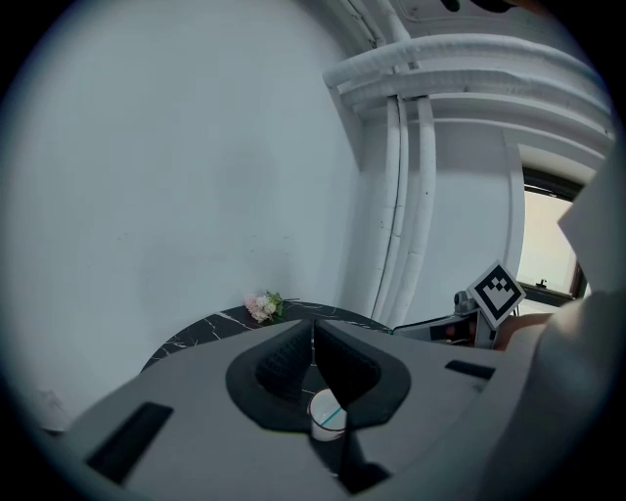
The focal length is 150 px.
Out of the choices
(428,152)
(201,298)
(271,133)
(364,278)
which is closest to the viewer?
(201,298)

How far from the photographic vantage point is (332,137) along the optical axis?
2.547ft

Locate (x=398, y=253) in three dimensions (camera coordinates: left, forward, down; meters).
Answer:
(-0.489, 0.770, 0.025)

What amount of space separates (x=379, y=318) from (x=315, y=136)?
3.658ft

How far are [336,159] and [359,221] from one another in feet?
1.607

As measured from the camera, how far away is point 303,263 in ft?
2.642

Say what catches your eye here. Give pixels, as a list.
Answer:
- cup [328,416]

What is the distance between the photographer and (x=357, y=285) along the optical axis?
1.142m

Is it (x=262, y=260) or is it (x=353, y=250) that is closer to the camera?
(x=262, y=260)

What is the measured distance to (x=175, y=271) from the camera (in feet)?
1.216

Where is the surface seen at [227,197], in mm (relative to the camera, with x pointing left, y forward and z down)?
(293, 458, -182)

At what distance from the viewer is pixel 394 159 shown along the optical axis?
712 mm

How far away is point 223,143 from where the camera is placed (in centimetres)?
39.7

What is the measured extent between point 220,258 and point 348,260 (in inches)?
36.78

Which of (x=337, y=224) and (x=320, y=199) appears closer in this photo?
(x=320, y=199)

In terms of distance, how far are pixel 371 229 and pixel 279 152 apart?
2.682 feet

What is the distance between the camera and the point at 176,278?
1.227ft

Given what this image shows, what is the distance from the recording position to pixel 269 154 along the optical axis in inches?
20.97
